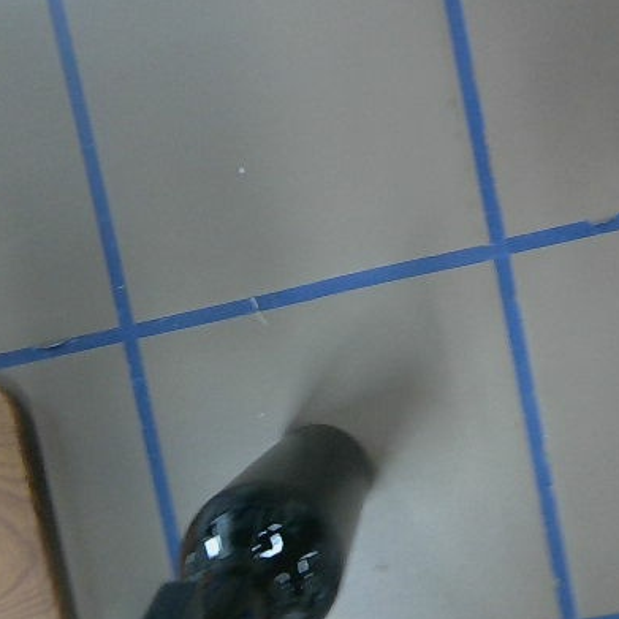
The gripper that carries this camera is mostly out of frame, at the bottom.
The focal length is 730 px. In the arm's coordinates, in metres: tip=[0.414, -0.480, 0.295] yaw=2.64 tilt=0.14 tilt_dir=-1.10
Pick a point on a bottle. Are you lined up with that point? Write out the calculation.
Bottle: pixel (276, 537)
Spot straight below the gripper: (444, 410)
Gap right in the image ≈ -0.066 m
Gap up in the image ≈ -0.031 m
Image right, in the arm's axes = (cos(yaw), sin(yaw)) = (cos(2.64), sin(2.64)) = (-0.877, 0.481)
Image up, in the arm's axes = (-sin(yaw), cos(yaw)) = (-0.481, -0.877)
Move = gap right * image right + gap up * image up = -0.066 * (-0.877, 0.481) + (-0.031) * (-0.481, -0.877) = (0.073, -0.005) m
New position = tip + move = (0.414, -0.480) + (0.073, -0.005) = (0.487, -0.485) m
Length of the move = sqrt(0.073^2 + (-0.005)^2) = 0.073 m
Lined up (within 0.02 m)? 0.073 >= 0.02, so no
